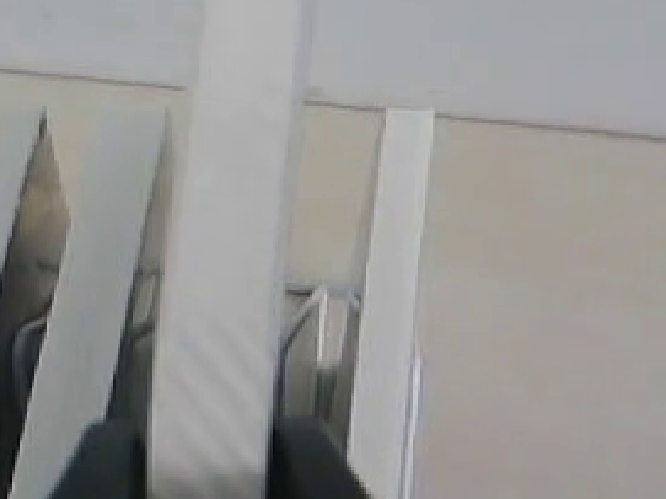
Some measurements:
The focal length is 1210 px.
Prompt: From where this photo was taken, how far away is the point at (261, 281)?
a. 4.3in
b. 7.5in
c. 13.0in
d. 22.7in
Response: a. 4.3in

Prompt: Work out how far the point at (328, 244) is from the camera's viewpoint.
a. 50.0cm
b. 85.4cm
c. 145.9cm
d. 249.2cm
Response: a. 50.0cm

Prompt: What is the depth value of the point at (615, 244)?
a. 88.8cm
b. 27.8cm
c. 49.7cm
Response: c. 49.7cm

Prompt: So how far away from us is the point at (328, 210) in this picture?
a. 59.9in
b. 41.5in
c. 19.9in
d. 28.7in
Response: c. 19.9in

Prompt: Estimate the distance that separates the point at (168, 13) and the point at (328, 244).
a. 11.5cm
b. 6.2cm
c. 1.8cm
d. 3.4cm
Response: a. 11.5cm

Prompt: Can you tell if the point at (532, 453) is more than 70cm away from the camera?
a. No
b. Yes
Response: a. No

